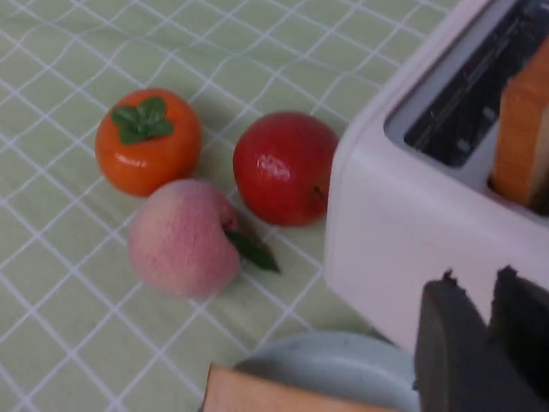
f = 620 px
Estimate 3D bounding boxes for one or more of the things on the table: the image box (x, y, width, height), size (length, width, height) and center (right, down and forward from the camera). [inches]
1. pink peach: [127, 179, 113, 119], [3.0, 2.5, 2.9], [-2.2, 1.3, 16.9] in

